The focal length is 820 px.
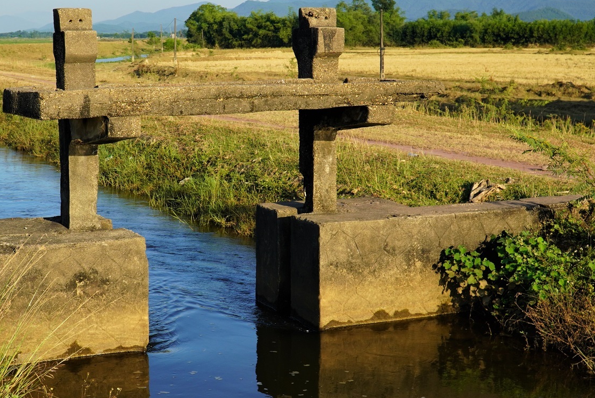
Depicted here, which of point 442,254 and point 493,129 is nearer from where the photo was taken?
point 442,254

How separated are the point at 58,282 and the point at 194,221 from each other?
223 inches

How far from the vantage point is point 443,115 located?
2267 cm

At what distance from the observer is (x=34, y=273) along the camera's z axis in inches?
257

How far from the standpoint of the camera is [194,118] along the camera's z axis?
2197cm

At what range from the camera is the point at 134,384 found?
6.48 m

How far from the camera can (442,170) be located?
42.6 feet

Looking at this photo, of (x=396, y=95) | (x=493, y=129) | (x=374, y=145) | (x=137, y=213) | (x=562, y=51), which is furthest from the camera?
(x=562, y=51)

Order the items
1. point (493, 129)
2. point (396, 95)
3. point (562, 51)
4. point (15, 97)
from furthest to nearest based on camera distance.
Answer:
point (562, 51), point (493, 129), point (396, 95), point (15, 97)

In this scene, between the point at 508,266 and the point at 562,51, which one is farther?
the point at 562,51

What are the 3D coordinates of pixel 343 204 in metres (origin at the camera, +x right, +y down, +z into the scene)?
(0.47, 0.06, 8.53)

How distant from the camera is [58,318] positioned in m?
6.70

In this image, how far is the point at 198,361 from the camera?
23.3 ft

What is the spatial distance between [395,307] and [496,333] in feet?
3.21

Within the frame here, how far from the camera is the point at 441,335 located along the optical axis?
25.8ft

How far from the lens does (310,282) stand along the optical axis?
25.2 feet

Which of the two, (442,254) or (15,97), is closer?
(15,97)

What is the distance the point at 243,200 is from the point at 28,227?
17.9 feet

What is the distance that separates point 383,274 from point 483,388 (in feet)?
4.86

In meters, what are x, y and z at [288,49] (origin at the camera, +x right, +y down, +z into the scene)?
(-0.77, -13.19, 72.45)

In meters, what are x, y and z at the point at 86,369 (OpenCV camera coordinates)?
(-1.73, 1.40, 6.69)

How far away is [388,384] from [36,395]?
9.07ft

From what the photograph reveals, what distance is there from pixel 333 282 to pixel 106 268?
2.08 meters
